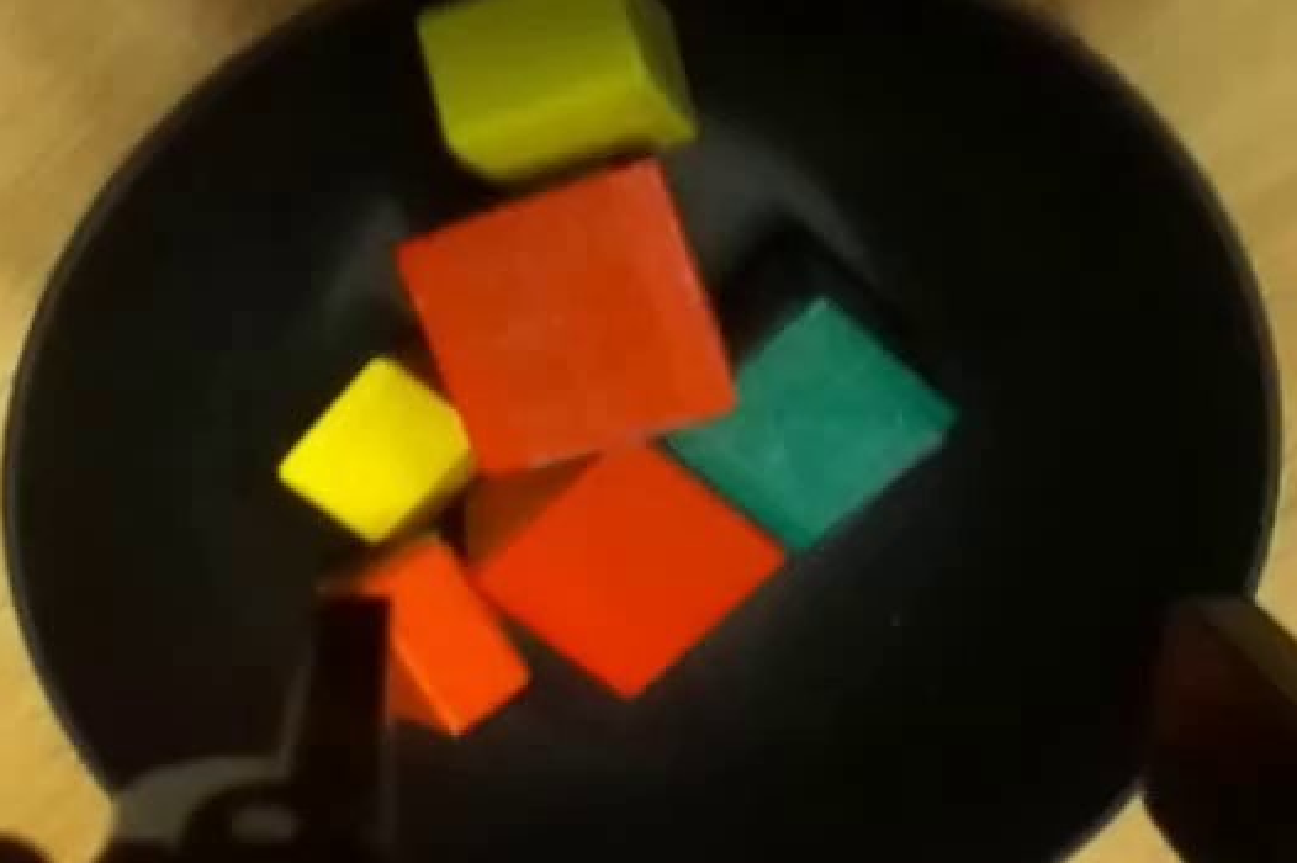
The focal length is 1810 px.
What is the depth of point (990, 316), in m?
0.280
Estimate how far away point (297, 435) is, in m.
0.297
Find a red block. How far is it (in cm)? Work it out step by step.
Location: (560, 302)
Edges: (437, 370), (698, 280)
Apparent size = sqrt((698 - 437)**2 + (370 - 280)**2) = 276 px
Actual size ~ 3.9 cm
Depth = focal length * actual size / apparent size = 1810 * 3.9 / 276 = 25.6 cm
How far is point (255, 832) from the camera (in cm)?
11.7
